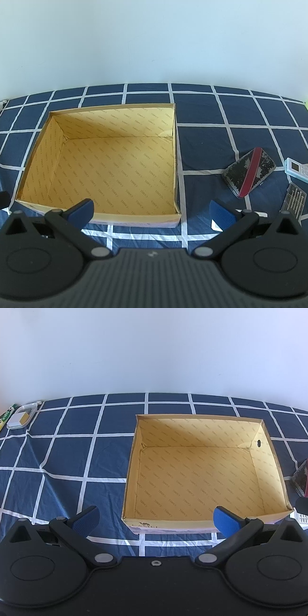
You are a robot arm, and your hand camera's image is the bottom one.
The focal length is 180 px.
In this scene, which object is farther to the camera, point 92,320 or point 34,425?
point 34,425

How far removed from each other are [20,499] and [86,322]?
60.3cm

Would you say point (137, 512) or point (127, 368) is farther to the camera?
point (127, 368)

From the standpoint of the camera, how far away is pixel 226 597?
3.8 cm

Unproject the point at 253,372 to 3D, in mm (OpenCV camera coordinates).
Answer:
(356, -324, 502)

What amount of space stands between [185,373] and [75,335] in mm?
423

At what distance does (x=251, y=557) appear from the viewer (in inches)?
2.11

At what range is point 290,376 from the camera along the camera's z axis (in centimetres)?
46.2

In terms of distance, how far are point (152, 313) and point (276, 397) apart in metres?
0.562

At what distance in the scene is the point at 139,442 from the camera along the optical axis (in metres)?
0.428

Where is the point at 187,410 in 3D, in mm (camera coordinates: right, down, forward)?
(110, -171, 561)

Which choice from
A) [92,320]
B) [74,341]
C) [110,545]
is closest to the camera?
[110,545]

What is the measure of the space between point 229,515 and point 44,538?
121mm

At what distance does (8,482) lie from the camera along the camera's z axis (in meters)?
0.438

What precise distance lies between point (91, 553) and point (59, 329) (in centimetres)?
70.7

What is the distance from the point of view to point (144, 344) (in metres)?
0.491

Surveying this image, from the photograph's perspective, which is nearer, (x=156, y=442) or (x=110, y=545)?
(x=110, y=545)

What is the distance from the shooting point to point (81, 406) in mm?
611

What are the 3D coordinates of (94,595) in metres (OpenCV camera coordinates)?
(-0.018, 0.040, 0.040)

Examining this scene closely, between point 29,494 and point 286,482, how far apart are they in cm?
74.2

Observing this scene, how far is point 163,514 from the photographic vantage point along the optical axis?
37.4 centimetres

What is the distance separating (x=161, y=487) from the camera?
1.344 feet

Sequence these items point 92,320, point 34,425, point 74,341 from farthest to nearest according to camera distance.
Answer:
point 34,425, point 74,341, point 92,320
